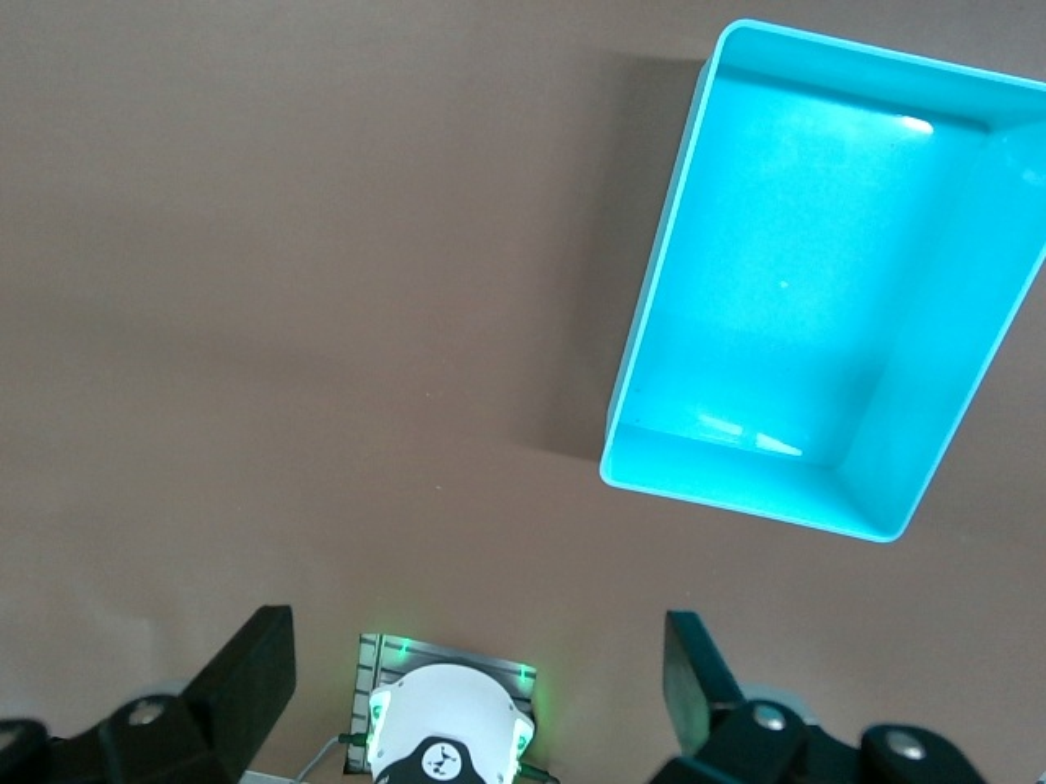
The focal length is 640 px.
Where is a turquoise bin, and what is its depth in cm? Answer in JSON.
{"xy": [654, 376], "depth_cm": 55.8}
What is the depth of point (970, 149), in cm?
47.1
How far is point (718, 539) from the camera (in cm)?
61.6
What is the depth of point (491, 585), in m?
0.657
